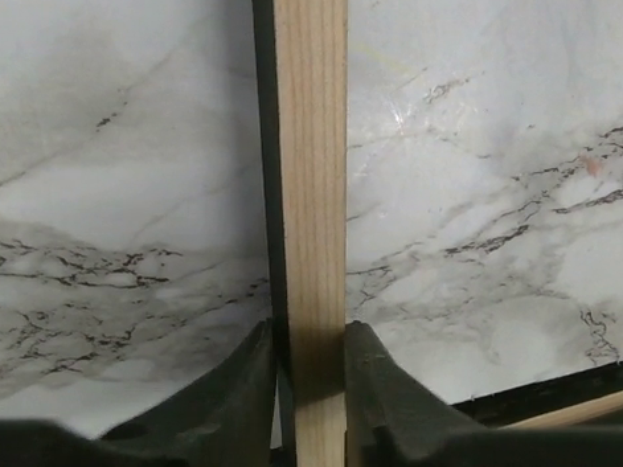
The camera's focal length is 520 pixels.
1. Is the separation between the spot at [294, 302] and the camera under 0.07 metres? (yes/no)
No
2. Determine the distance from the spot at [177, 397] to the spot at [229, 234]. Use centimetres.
5.5 centimetres
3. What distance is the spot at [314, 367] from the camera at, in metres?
0.134 metres
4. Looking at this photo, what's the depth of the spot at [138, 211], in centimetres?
12.7 centimetres
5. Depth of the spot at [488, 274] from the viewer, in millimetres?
169 millimetres
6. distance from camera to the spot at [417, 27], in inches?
5.1 inches
